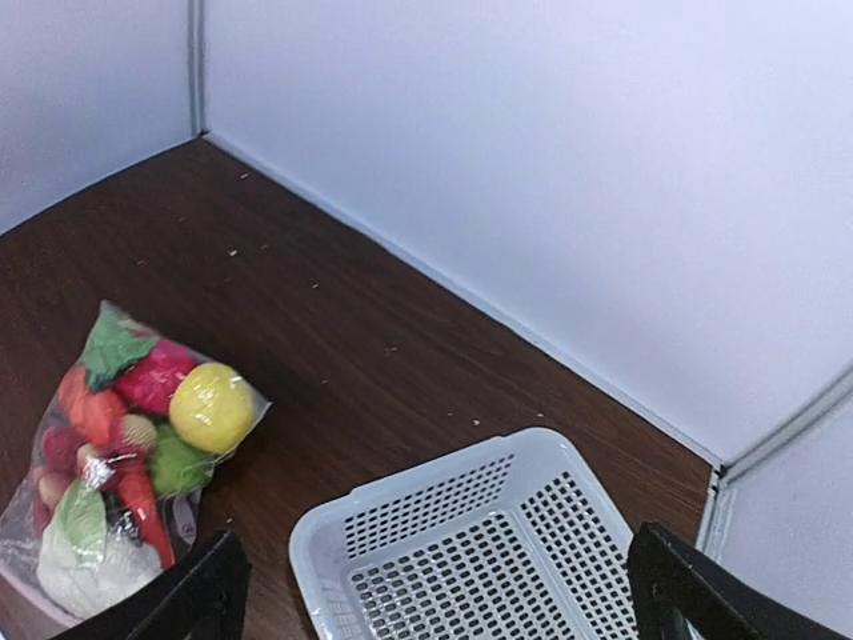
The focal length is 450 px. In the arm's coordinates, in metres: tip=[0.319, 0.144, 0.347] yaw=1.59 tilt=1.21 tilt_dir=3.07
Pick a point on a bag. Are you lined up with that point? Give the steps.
Bag: pixel (125, 452)
Spot straight below the gripper: below the picture
Offset right in the picture ≈ -0.193 m
Offset up in the picture ≈ 0.099 m
Picture right, in the arm's axes = (cos(yaw), sin(yaw)) = (cos(1.59), sin(1.59)) = (-0.019, 1.000)
Picture up, in the arm's axes = (-sin(yaw), cos(yaw)) = (-1.000, -0.019)
Move = offset right × picture right + offset up × picture up = -0.193 × (-0.019, 1.000) + 0.099 × (-1.000, -0.019) = (-0.095, -0.195) m
Goal = tip + move = (0.319, 0.144) + (-0.095, -0.195) = (0.224, -0.051) m
Distance to move = √((-0.095)² + (-0.195)²) = 0.217 m
Lined up (within 0.02 m)? 0.217 ≥ 0.02, so no
